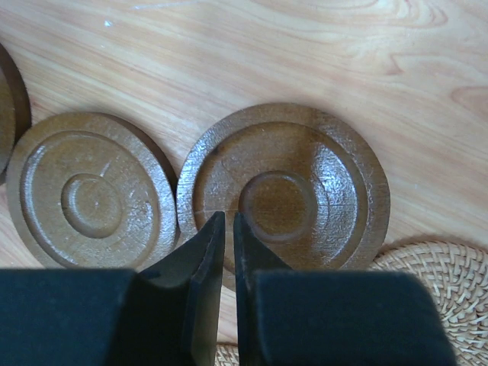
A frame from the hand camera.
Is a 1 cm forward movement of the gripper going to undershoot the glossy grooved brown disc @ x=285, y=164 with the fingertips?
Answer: yes
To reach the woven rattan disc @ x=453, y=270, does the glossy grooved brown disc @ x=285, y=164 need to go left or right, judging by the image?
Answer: right
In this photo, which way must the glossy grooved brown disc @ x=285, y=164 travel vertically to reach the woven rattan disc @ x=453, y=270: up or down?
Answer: down
